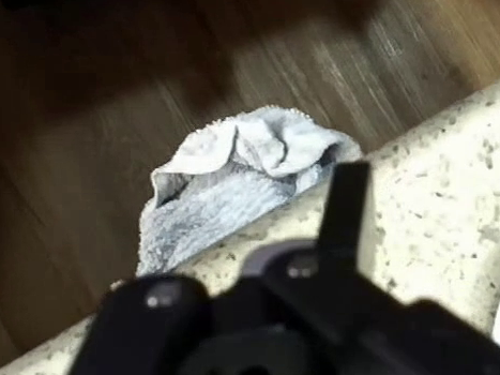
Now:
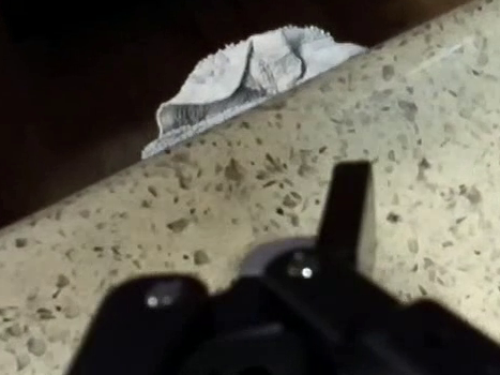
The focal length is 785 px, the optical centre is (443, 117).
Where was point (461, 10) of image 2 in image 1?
[426, 131]
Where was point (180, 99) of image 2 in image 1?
[172, 167]
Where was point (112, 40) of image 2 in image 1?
[103, 5]
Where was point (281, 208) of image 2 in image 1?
hidden
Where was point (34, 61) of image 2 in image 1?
[27, 28]
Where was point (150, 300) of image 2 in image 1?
on the gripper
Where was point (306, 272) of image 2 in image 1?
on the gripper
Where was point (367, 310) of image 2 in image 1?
on the gripper
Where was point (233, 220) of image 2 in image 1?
hidden
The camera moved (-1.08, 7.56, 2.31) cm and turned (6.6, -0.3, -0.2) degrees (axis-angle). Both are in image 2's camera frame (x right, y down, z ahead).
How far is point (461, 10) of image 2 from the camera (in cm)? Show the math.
In image 1: (426, 131)
Lens distortion: small
With the camera's turn undone = (426, 131) rotated by (-6.6, 0.3, 0.2) degrees = (430, 222)
Disparity in y = 222 - 10 = 212 px
Pixels from centre = 222 - 117 = 105 px
Depth = (focal length · move down - pixels from centre · move ahead) / disparity = (785 · 7.56 - 105 · 2.31) / 212 = (5934.6 - 242.55) / 212 = 5692.05 / 212 = 26.8 cm
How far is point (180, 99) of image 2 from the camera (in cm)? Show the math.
In image 1: (172, 167)
Lens distortion: small
With the camera's turn undone = (172, 167) rotated by (-6.6, 0.3, 0.2) degrees = (172, 258)
Disparity in y = 258 - 99 = 159 px
Pixels from centre = 258 - 117 = 141 px
Depth = (focal length · move down - pixels from centre · move ahead) / disparity = (785 · 7.56 - 141 · 2.31) / 159 = (5934.6 - 325.71) / 159 = 5608.89 / 159 = 35.3 cm
